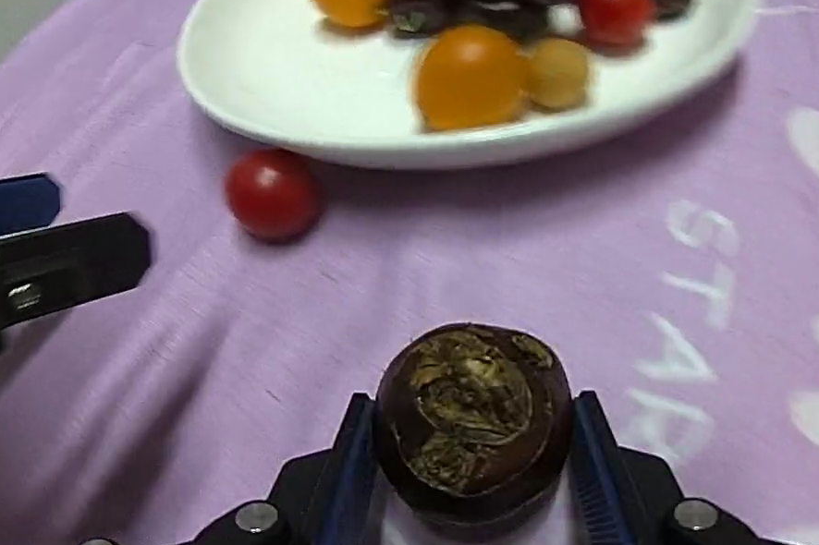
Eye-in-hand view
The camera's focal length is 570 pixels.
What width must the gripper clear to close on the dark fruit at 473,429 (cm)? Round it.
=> roughly 4 centimeters
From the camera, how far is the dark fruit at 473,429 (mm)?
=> roughly 104 millimeters
